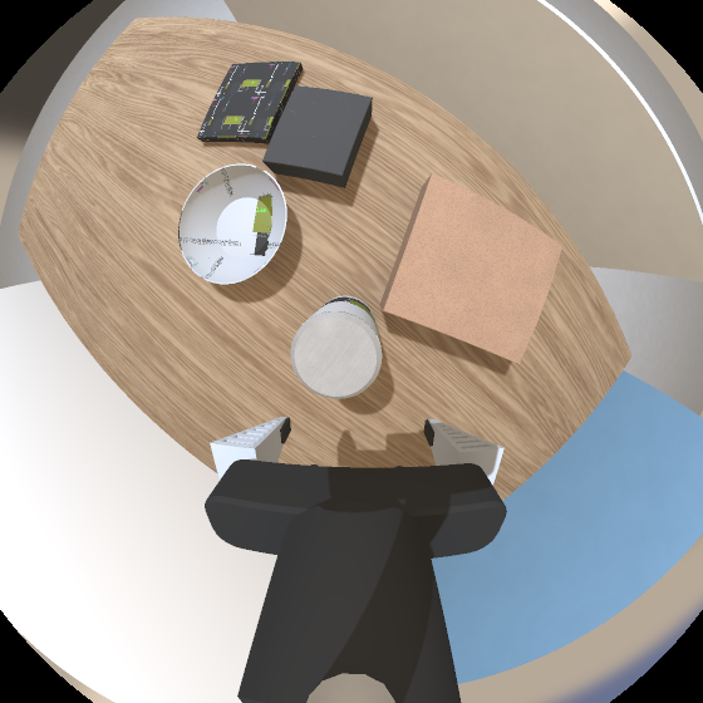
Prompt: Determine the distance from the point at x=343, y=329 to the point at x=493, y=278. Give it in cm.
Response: 16.3 cm

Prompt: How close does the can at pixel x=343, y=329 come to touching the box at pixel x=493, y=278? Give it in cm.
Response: 1.1 cm

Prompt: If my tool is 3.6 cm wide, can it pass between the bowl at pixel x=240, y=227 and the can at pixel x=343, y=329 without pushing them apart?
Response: yes

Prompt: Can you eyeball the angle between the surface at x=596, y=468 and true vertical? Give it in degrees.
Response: 0°

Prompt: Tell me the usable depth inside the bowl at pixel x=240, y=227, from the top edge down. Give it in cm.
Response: 3.9 cm

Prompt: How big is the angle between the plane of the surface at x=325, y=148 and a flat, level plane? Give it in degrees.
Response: 0°

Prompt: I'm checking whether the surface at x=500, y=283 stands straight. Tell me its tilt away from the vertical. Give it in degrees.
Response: 90°

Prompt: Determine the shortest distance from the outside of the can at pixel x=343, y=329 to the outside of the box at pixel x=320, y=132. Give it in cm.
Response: 12.1 cm

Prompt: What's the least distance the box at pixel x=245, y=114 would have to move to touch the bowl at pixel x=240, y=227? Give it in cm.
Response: 4.9 cm

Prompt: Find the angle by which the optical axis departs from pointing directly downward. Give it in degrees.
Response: 17°

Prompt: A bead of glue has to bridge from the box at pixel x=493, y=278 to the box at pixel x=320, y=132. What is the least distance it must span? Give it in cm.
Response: 7.8 cm

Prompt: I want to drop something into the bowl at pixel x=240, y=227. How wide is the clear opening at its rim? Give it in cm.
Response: 12.8 cm

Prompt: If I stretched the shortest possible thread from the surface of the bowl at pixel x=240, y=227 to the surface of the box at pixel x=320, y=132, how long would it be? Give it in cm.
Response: 0.7 cm

